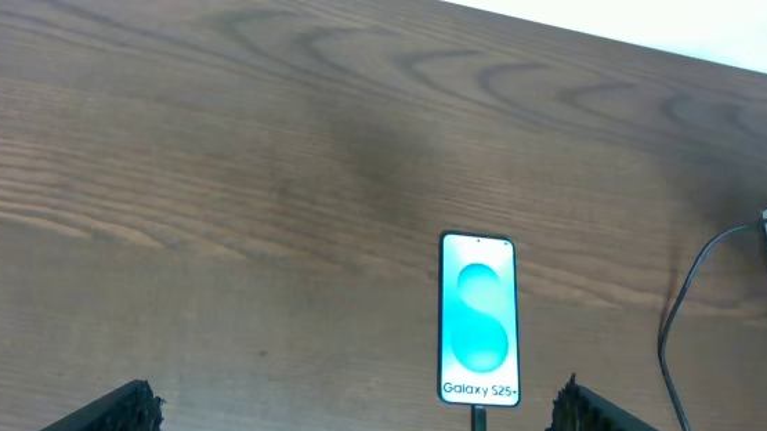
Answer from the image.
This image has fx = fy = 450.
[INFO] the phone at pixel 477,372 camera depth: 40.0cm
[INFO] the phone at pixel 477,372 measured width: 7.6cm
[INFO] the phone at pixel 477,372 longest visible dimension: 15.6cm
